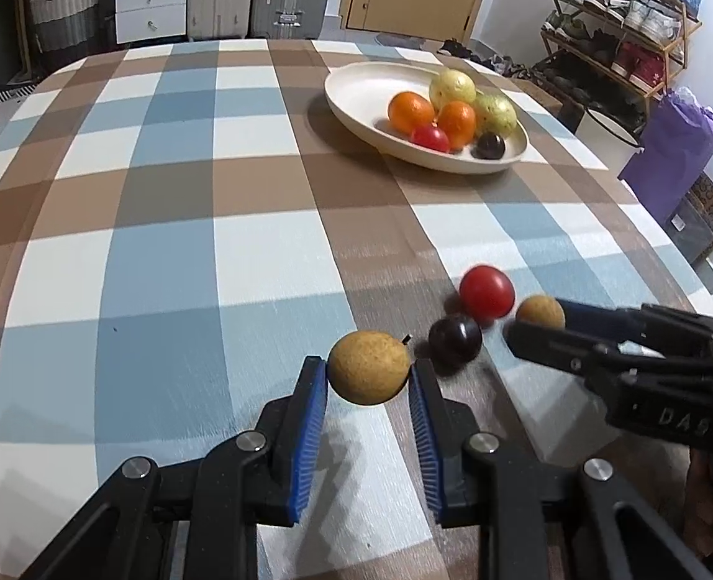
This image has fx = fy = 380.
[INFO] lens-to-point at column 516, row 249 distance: 25.2 centimetres
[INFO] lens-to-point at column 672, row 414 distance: 9.3 centimetres
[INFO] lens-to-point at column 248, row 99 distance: 31.7 centimetres
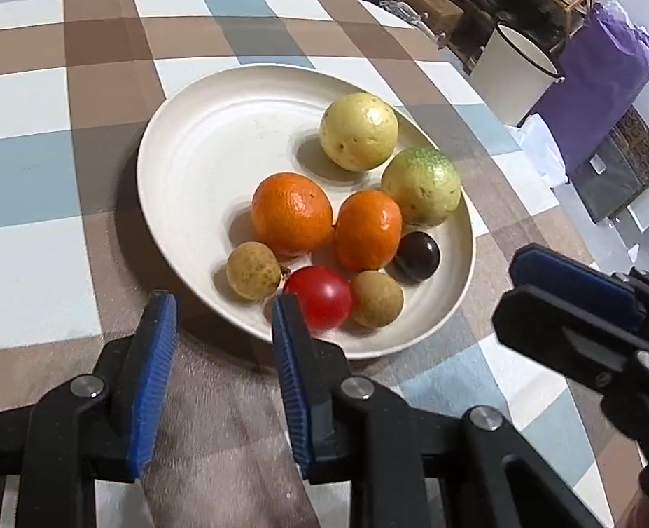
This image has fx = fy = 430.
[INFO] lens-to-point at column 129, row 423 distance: 7.1 centimetres
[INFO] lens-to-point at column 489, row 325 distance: 25.9 centimetres
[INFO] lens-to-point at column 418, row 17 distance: 122.1 centimetres
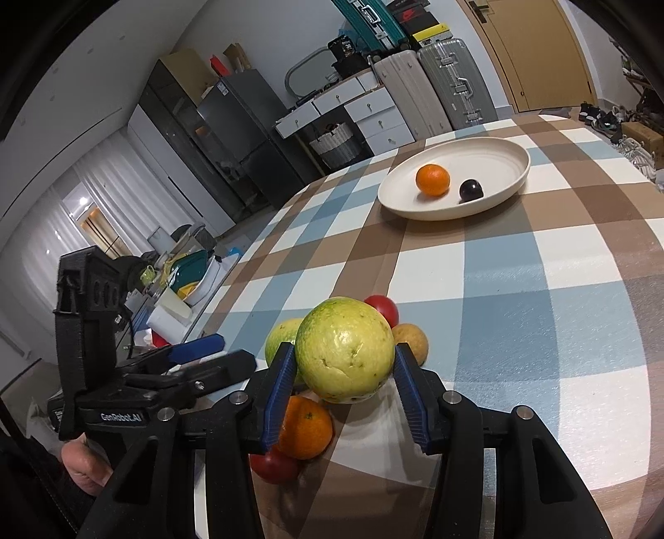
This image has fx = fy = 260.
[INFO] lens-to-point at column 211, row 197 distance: 266.2 centimetres
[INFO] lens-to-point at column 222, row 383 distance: 12.4 centimetres
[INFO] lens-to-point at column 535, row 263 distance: 14.8 centimetres
